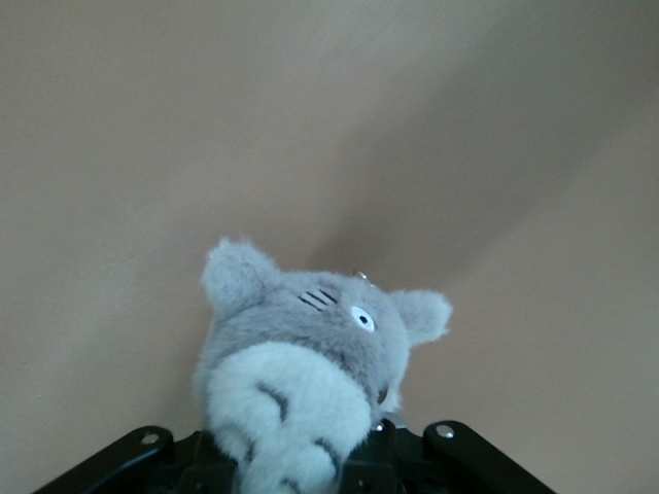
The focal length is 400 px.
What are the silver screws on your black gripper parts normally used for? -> They are used to fasten parts together.
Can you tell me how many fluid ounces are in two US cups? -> 16 fluid ounces
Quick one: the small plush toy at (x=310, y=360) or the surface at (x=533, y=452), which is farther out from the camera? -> surface at (x=533, y=452)
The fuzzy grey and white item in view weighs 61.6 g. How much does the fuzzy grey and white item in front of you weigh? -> It weighs 61.6 g.
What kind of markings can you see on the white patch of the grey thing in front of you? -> dark curved marks
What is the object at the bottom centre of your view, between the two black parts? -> a grey and white plush toy
